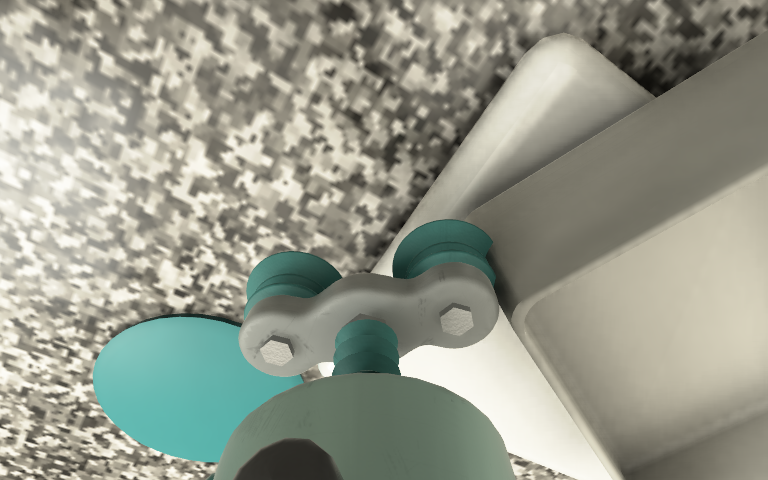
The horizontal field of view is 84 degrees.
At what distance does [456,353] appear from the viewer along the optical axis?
0.637 feet

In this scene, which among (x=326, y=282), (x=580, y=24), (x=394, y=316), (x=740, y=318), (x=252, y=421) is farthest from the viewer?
(x=740, y=318)

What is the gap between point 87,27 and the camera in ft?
0.485

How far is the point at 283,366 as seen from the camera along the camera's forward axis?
0.118m

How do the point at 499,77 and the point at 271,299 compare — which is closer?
the point at 271,299

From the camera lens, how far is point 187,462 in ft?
0.866

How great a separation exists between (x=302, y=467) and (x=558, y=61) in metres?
0.140

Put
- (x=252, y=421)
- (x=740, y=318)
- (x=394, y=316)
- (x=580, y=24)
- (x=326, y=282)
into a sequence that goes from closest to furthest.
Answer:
(x=252, y=421) < (x=394, y=316) < (x=326, y=282) < (x=580, y=24) < (x=740, y=318)

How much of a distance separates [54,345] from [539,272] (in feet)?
0.776

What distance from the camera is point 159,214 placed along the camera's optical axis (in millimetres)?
183

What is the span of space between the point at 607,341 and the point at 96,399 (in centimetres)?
26.2

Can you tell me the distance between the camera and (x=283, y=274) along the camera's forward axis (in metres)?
0.125

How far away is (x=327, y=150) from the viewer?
17.2cm

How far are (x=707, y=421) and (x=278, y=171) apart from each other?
0.781 ft

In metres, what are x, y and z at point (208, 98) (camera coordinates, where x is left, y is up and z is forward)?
(0.066, 0.053, 0.161)

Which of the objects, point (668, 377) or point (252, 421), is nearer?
point (252, 421)

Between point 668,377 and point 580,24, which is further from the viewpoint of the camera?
point 668,377

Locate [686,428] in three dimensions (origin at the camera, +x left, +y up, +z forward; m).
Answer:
(-0.150, -0.094, 0.212)

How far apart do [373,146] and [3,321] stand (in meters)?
0.199

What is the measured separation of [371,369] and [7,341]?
22.1 centimetres

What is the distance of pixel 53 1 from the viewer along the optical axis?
0.144 metres

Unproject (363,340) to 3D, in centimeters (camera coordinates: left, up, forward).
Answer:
(0.5, -2.3, 10.0)

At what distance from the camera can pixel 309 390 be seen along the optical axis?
6.5 cm
